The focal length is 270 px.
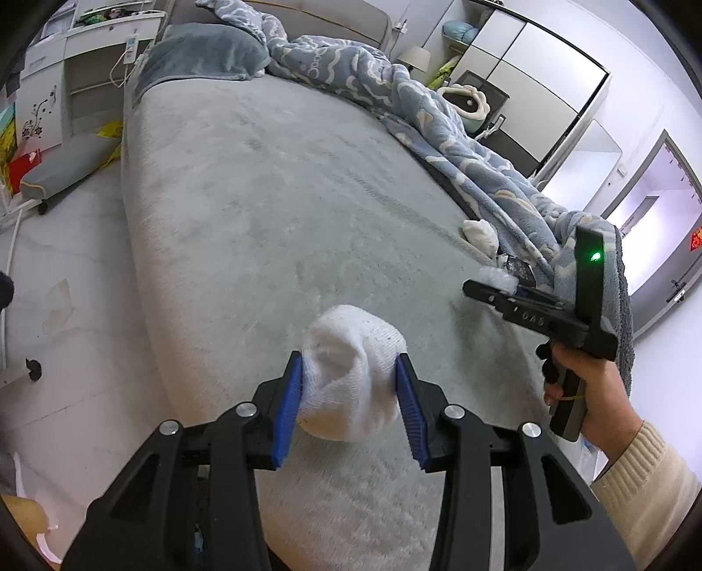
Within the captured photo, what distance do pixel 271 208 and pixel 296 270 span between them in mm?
82

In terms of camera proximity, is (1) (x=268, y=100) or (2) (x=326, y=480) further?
(1) (x=268, y=100)

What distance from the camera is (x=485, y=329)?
0.279 m

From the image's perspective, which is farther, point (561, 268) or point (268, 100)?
point (268, 100)

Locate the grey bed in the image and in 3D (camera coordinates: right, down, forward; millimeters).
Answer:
[272, 185], at (-87, -120, 281)

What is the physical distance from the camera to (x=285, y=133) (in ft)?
1.251

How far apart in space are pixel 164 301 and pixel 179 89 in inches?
21.81

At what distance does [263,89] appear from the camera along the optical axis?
524mm

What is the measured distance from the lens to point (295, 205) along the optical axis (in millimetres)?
274

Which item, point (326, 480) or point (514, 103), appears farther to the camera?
point (514, 103)

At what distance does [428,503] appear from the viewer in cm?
14.0

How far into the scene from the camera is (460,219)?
17.55 inches

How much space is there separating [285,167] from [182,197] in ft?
0.457

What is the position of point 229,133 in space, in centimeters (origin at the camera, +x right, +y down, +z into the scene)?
(-17.8, -23.4, 32.3)

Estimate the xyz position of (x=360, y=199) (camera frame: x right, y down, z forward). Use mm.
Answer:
(15, -118, 335)

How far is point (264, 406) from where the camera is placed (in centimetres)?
8.0

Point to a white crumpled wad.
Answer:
(356,343)

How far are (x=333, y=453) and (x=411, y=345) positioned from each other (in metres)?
0.113

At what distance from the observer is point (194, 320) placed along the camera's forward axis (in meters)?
0.179
